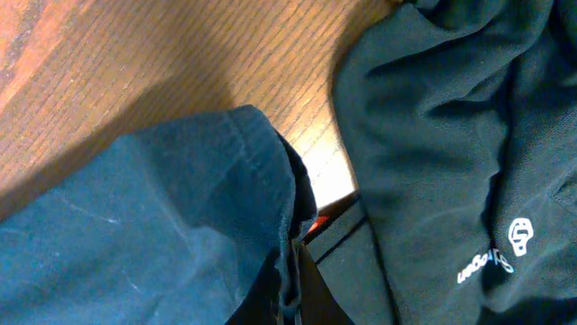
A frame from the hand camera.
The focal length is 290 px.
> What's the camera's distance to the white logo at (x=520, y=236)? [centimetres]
It's roughly 17.9cm from the lens.
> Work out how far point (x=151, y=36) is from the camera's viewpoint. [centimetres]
16.4cm from the camera.
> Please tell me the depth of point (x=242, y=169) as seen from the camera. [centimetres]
The depth is 17.3cm.
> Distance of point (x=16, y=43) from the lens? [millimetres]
About 161mm from the camera.
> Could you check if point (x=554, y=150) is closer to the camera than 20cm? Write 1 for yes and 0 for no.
1
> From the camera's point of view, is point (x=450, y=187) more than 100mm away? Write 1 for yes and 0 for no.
1
